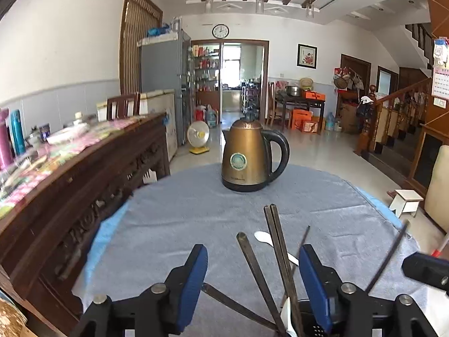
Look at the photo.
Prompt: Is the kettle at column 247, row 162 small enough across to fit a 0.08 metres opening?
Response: no

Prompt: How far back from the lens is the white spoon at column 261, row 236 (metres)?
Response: 0.471 metres

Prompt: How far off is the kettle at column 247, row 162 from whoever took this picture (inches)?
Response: 23.9 inches

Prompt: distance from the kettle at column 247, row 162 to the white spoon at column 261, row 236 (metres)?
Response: 0.240 metres

